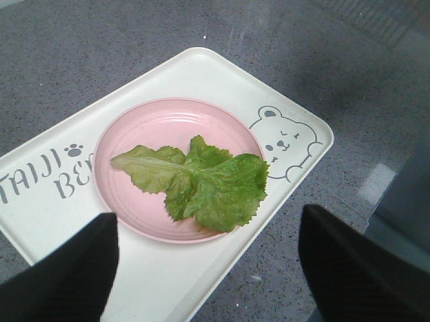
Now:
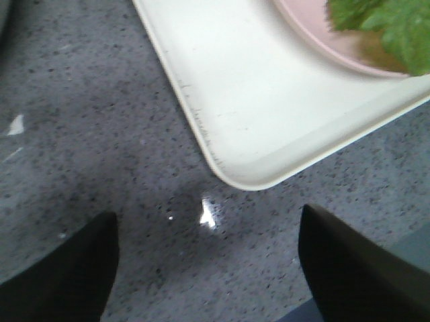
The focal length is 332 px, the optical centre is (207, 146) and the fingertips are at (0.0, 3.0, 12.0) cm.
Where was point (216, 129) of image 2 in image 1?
out of view
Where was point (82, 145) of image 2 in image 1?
out of view
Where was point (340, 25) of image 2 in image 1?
[176, 217]
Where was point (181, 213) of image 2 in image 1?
out of view
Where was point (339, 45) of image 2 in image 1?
[184, 228]
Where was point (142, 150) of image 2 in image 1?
out of view
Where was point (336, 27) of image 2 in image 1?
[175, 219]
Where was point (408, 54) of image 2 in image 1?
[221, 219]
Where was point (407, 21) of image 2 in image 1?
[213, 200]
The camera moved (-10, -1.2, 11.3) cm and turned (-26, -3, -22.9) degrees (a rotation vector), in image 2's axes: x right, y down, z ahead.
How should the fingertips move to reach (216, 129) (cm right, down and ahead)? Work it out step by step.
Match in image 1: out of view, so can't triangulate
Depth ≈ 21.6 cm
Right of the camera = (x - centre x) * depth / focal length = (216 - 207) * 21.6 / 332 = 0.6 cm
Down from the camera = (y - centre y) * depth / focal length = (129 - 146) * 21.6 / 332 = -1.1 cm
From the fingertips = (right, down, depth) - fingertips = (0.6, -1.1, 21.6) - (0.0, 3.0, 12.0) = (0.6, -4.1, 9.6) cm
If I closed now, would that point be between the fingertips? no
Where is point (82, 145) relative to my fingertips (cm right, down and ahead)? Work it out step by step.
Match in image 1: out of view, so can't triangulate
Depth ≈ 19.8 cm
Right of the camera ≈ -7.3 cm
Down from the camera ≈ 0.0 cm
From the fingertips = (right, down, depth) - fingertips = (-7.3, 0.0, 19.8) - (0.0, 3.0, 12.0) = (-7.3, -3.0, 7.8) cm
If I closed now, would that point be between the fingertips? no
